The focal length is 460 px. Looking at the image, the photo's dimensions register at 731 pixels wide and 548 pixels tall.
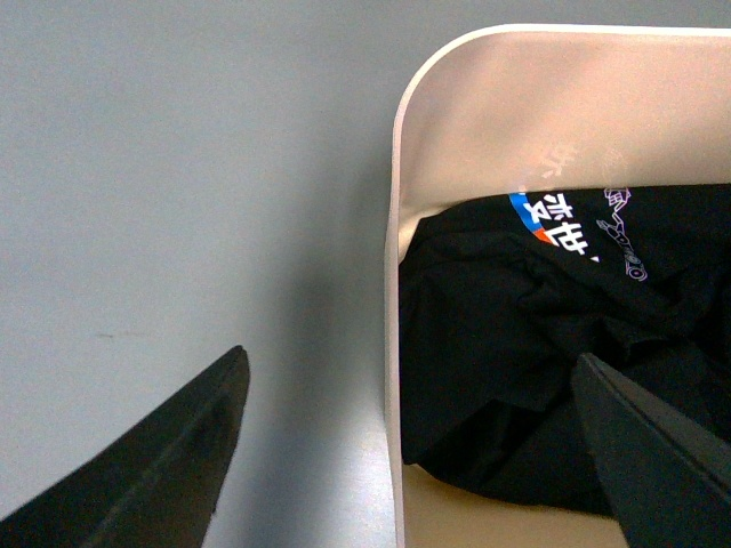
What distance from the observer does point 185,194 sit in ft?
1.302

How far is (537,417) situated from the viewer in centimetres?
29.9

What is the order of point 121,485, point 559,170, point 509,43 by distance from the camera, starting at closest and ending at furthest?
point 121,485 → point 509,43 → point 559,170

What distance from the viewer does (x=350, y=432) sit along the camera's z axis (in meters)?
0.366

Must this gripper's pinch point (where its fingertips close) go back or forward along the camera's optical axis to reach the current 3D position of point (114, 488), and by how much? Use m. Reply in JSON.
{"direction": "back", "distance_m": 0.041}

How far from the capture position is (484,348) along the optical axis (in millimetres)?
316

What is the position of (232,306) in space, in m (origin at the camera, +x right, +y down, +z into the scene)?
(-0.110, 0.022, 0.382)

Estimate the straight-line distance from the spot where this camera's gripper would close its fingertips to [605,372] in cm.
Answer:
4.0

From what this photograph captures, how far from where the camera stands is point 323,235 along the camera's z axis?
1.282 ft

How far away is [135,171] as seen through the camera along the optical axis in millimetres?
400

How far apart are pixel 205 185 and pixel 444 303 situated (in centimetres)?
23.3

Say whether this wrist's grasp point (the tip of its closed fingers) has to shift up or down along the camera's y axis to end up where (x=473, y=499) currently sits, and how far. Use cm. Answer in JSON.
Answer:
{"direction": "down", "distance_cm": 12.5}

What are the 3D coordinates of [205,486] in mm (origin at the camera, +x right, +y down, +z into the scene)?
(-29, 38, 82)

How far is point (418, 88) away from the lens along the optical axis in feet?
0.570

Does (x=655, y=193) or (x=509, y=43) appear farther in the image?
(x=655, y=193)

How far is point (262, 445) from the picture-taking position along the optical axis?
1.191ft

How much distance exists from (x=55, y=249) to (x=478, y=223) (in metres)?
0.352

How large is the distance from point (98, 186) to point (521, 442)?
1.301 ft

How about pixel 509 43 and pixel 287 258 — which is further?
pixel 287 258

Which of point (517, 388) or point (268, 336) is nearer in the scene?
point (517, 388)

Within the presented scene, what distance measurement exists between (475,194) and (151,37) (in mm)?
334

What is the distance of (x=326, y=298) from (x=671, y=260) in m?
0.261

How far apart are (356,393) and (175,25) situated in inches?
14.79

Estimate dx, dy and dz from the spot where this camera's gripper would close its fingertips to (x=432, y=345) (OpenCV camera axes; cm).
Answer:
(3.6, 2.6, 20.9)

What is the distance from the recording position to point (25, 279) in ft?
1.261

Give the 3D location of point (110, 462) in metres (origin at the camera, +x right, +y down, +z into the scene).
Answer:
(-0.037, 0.027, 0.066)

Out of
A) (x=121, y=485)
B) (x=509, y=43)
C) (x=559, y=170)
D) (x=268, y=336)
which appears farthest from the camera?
(x=268, y=336)
